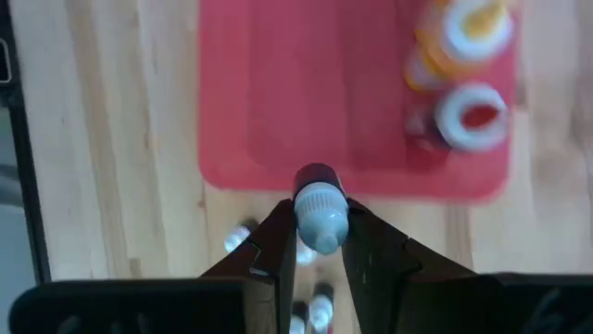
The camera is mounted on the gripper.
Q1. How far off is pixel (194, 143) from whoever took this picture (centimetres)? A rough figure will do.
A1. around 27 centimetres

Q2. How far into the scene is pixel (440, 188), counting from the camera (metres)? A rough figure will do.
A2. around 0.23 metres

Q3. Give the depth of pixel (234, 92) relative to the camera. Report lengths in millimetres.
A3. around 259 millimetres

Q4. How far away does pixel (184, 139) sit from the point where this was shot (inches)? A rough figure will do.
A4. around 11 inches

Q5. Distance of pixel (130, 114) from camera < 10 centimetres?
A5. no

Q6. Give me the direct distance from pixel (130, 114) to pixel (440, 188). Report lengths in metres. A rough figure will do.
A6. around 0.28 metres

